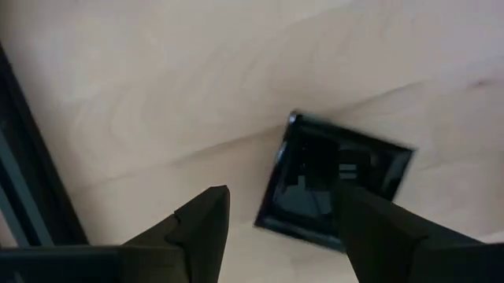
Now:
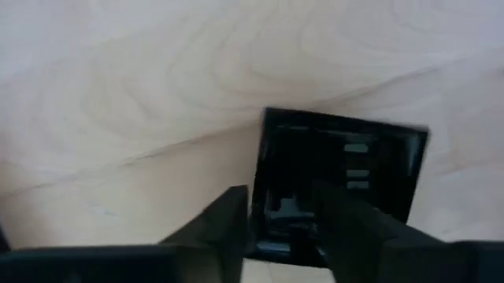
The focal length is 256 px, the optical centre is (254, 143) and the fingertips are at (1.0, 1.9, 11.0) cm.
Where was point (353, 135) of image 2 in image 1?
[352, 143]
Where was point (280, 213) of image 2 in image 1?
[286, 195]
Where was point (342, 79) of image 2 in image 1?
[348, 93]
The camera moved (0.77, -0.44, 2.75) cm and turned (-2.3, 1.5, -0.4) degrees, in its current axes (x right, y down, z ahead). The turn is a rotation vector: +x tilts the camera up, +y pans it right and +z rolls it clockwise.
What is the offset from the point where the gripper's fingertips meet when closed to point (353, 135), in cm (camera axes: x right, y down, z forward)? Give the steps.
Match in image 1: (352, 143)
Lens distortion: small
Corrected for the turn = (352, 143) rotated by (2.3, -1.5, 0.4) degrees = (344, 133)
Shift in x = 344 - 353 = -9 px, too small to triangulate
Estimated depth: about 10.1 cm
Right of the camera = (x - centre x) * depth / focal length = (353 - 254) * 10.1 / 256 = 3.9 cm
Down from the camera = (y - centre y) * depth / focal length = (135 - 143) * 10.1 / 256 = -0.3 cm
From the fingertips = (right, down, depth) - fingertips = (3.9, -0.3, 10.1) - (1.0, 1.9, 11.0) = (2.9, -2.2, -0.9) cm
Would closing now pinch that exact spot? no
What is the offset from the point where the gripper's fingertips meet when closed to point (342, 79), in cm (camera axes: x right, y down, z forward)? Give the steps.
Match in image 1: (348, 93)
Lens distortion: small
Corrected for the turn = (348, 93) rotated by (2.3, -1.5, 0.4) degrees = (342, 83)
Shift in y = 83 - 79 = 4 px, too small to triangulate
Estimated depth: about 10.0 cm
Right of the camera = (x - centre x) * depth / focal length = (342 - 254) * 10.0 / 256 = 3.4 cm
Down from the camera = (y - centre y) * depth / focal length = (79 - 143) * 10.0 / 256 = -2.5 cm
From the fingertips = (right, down, depth) - fingertips = (3.4, -2.5, 10.0) - (1.0, 1.9, 11.0) = (2.4, -4.4, -1.0) cm
Would closing now pinch that exact spot? no
